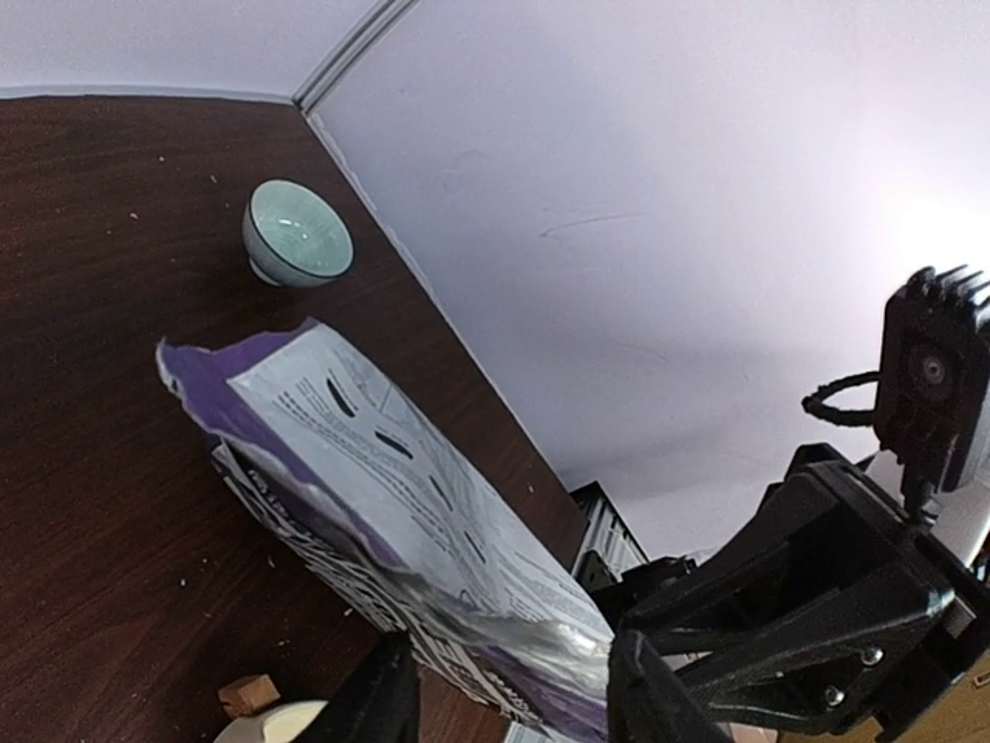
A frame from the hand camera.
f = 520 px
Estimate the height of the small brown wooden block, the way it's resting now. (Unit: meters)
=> 0.046 metres
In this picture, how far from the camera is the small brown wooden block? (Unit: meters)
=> 0.218 metres
